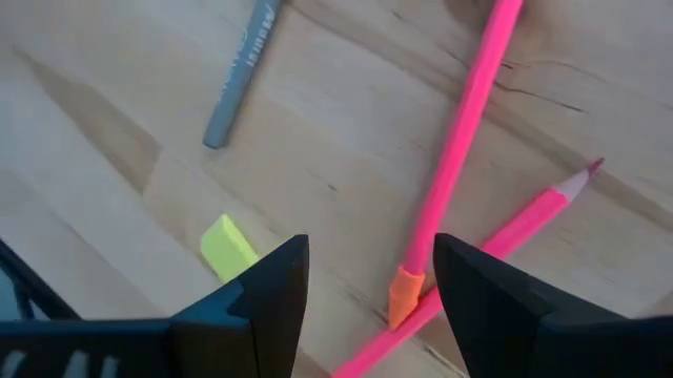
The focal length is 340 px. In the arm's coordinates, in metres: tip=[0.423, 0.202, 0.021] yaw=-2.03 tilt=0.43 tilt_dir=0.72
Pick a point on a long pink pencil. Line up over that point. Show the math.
Long pink pencil: at (407, 282)
Going straight down, the gripper lands at: (393, 228)
Error right in the image ~ 0.008 m
Error up in the image ~ -0.020 m
Image right, in the arm's axes = (cos(yaw), sin(yaw)) = (cos(-2.03), sin(-2.03)) = (-0.443, -0.896)
Image up, in the arm's axes = (-sin(yaw), cos(yaw)) = (0.896, -0.443)
Move = error right * image right + error up * image up = 0.008 * (-0.443, -0.896) + (-0.020) * (0.896, -0.443) = (-0.021, 0.002) m
Target = tip + move = (0.423, 0.202) + (-0.021, 0.002) = (0.402, 0.204) m
Distance to move = sqrt((-0.021)**2 + 0.002**2) = 0.021 m
Lined up already (within 0.02 m)? 0.021 >= 0.02, so no
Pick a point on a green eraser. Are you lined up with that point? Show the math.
Green eraser: at (229, 255)
Going straight down, the gripper lands at: (393, 228)
Error right in the image ~ -0.073 m
Error up in the image ~ -0.021 m
Image right, in the arm's axes = (cos(yaw), sin(yaw)) = (cos(-2.03), sin(-2.03)) = (-0.443, -0.896)
Image up, in the arm's axes = (-sin(yaw), cos(yaw)) = (0.896, -0.443)
Move = error right * image right + error up * image up = -0.073 * (-0.443, -0.896) + (-0.021) * (0.896, -0.443) = (0.014, 0.075) m
Target = tip + move = (0.423, 0.202) + (0.014, 0.075) = (0.437, 0.277) m
Distance to move = sqrt(0.014**2 + 0.075**2) = 0.076 m
Lined up (within 0.02 m)? 0.076 >= 0.02, so no
